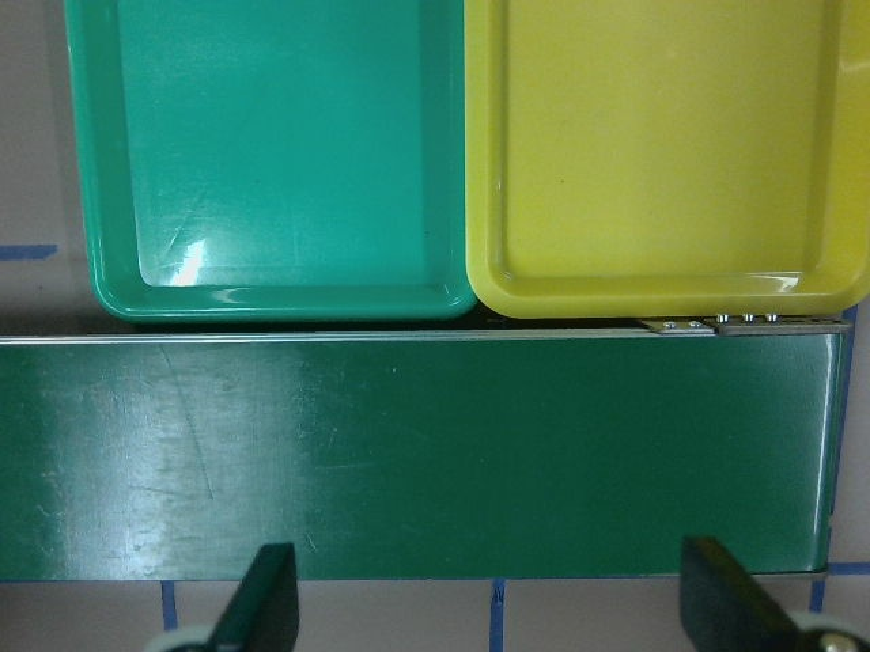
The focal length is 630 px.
Along the gripper's pointing direction, how far is the fingertip plane from the yellow tray @ 669,155? No need to be exact. Don't use digits.
Twenty-seven centimetres.
Teleop check: in the wrist view, should I jog up or down to line up with the green tray @ 269,143, and how far? No need to be exact. Don't use digits.
Up by fifteen centimetres.
Checking alignment with the green tray @ 269,143: does the arm go left or right?
Left.
In this picture, the yellow tray @ 669,155 is left of the gripper or right?
Right.
Would you say the end effector should go up or down, in its camera view, to point directly at the yellow tray @ 669,155?
Up.
Estimate depth: the green tray @ 269,143. No need to be exact. Don't use digits.
Forty-one centimetres.
